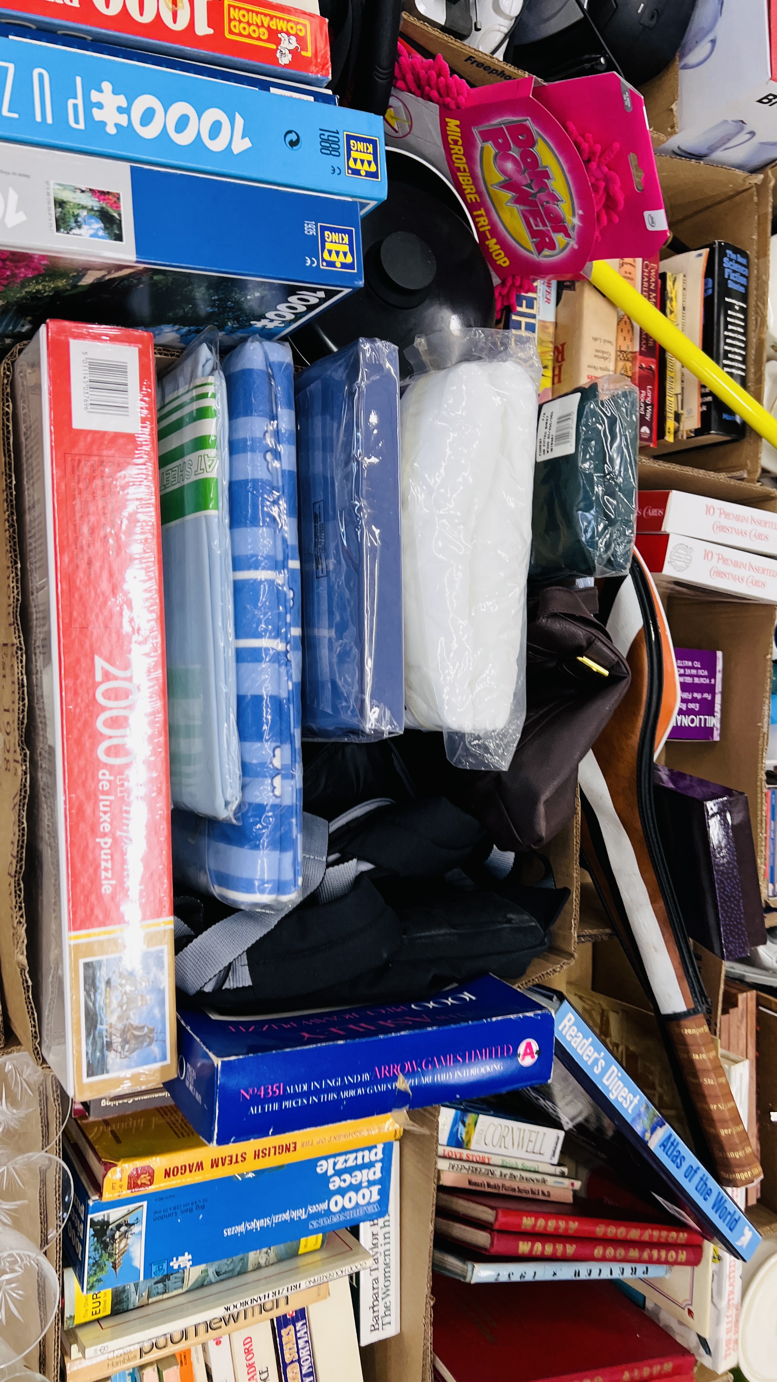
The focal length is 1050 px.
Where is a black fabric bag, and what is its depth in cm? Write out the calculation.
Pixel: (389, 914)
Edges: (187, 997), (546, 870)
Span in the image = sqrt((546 - 187)^2 + (997 - 870)^2) = 381 px
Actual span ≈ 21.6 cm
Depth = focal length * actual span / span in the image = 1050 * 21.6 / 381 = 59.5 cm
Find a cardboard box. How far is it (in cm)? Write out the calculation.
Pixel: (745, 228)
Edges: (658, 79), (750, 477)
Span in the image = sqrt((750 - 658)^2 + (477 - 79)^2) = 408 px
Actual span ≈ 34.8 cm
Depth = focal length * actual span / span in the image = 1050 * 34.8 / 408 = 89.6 cm
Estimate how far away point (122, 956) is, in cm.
47.5
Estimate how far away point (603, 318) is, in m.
0.814
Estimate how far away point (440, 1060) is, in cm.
53.3
